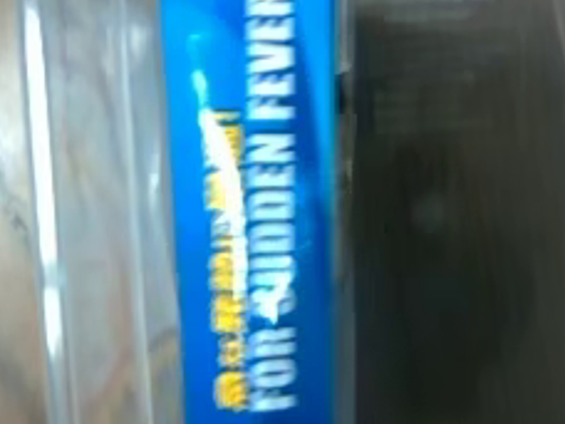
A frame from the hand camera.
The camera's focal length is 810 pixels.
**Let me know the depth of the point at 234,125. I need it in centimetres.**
Approx. 11.2 centimeters

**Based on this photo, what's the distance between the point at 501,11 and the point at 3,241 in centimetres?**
Approx. 15.1 centimeters

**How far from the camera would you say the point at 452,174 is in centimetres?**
Approx. 21.3 centimeters

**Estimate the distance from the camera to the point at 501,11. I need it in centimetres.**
Approx. 21.0 centimeters

